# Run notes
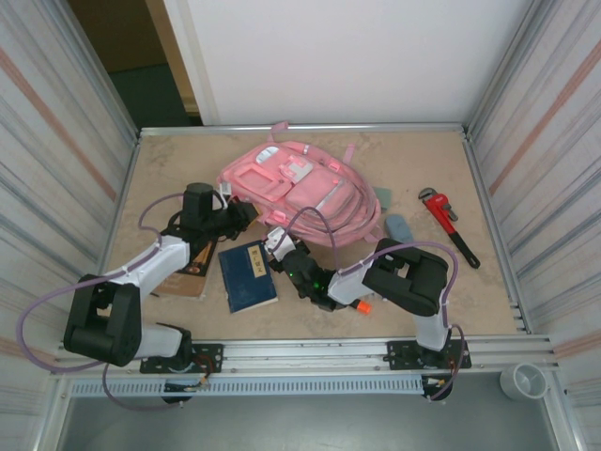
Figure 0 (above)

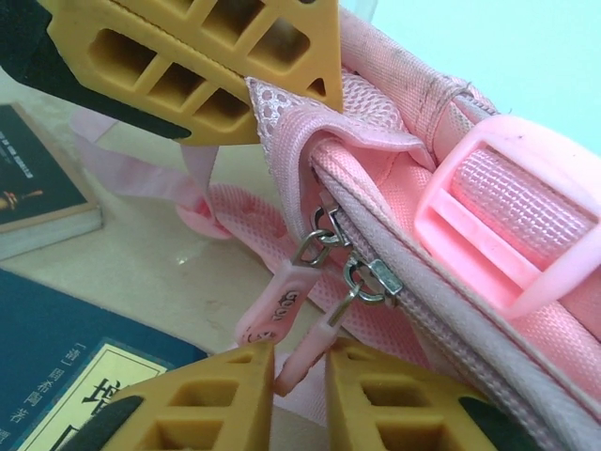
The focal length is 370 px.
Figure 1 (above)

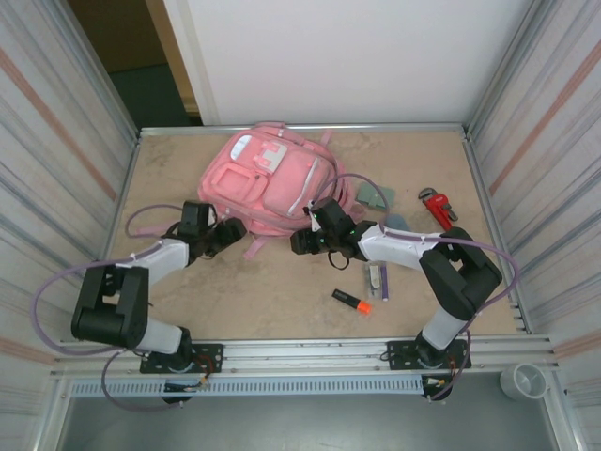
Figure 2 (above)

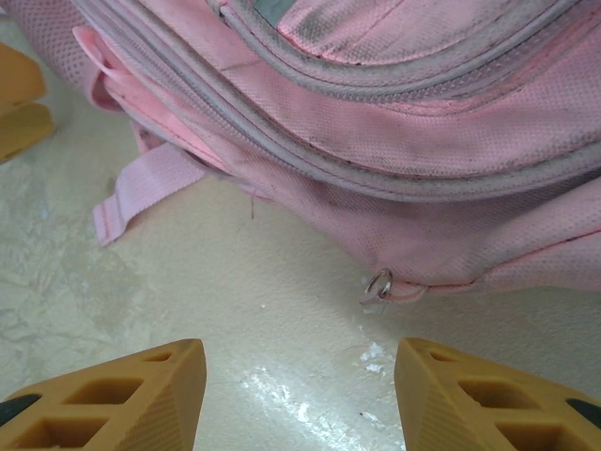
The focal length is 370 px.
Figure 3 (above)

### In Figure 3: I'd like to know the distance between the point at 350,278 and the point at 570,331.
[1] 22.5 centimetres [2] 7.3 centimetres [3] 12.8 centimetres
[2] 7.3 centimetres

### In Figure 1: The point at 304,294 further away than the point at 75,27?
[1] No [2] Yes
[2] Yes

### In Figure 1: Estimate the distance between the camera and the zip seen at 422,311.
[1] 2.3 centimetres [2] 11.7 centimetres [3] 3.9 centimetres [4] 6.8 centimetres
[4] 6.8 centimetres

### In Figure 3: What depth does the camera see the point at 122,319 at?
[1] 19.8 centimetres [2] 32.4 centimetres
[1] 19.8 centimetres

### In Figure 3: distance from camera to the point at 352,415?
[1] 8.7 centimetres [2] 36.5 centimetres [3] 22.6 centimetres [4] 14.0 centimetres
[4] 14.0 centimetres

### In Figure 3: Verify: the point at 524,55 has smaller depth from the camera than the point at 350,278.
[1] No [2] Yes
[2] Yes

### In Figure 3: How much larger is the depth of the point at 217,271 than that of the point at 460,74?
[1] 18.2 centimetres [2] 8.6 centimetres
[2] 8.6 centimetres

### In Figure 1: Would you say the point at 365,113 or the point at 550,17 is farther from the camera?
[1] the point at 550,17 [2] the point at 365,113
[1] the point at 550,17

